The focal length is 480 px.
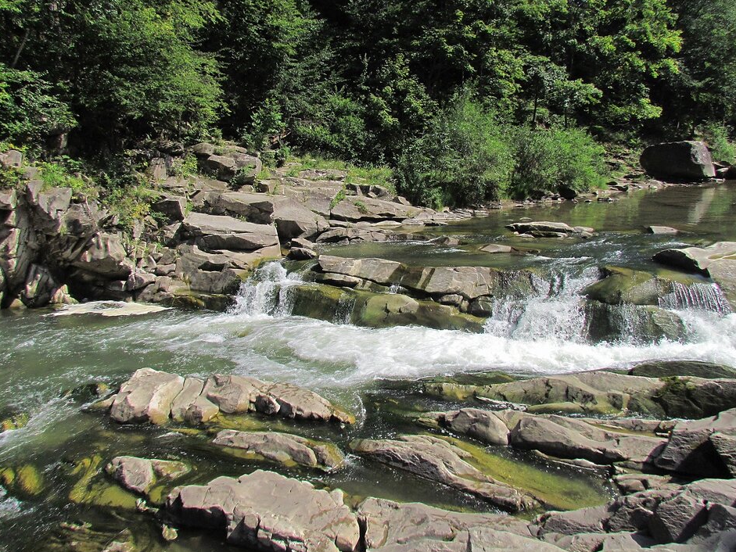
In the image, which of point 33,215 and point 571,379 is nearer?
point 571,379

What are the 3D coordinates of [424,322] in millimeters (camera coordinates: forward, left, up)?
(9913, -1149, -949)

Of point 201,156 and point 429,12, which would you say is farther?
point 429,12

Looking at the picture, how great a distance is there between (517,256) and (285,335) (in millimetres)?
6045

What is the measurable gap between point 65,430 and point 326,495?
3.93 m

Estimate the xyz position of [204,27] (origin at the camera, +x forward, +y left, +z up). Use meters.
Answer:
(21.50, 7.56, 11.48)

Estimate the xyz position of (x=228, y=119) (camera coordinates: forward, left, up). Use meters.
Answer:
(22.12, 6.58, 7.41)

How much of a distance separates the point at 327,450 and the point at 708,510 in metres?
3.53

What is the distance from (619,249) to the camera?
12.0 m

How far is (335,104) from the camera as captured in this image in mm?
23595

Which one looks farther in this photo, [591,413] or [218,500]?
[591,413]

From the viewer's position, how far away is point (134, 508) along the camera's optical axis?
474cm

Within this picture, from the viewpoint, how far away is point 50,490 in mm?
5121

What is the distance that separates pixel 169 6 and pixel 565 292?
16.9 m

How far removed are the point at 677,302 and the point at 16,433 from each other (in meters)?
10.7

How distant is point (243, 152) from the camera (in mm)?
18674

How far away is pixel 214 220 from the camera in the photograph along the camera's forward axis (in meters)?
14.1

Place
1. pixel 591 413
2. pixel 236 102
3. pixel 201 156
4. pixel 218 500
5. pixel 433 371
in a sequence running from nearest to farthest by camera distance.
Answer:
pixel 218 500
pixel 591 413
pixel 433 371
pixel 201 156
pixel 236 102

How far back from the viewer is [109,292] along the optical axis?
12580 mm

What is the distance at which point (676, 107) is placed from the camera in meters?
31.9

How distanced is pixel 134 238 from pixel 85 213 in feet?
4.69

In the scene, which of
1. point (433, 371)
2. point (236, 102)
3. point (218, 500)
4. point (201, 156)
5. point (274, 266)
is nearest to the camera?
point (218, 500)

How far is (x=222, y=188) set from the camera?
53.9ft
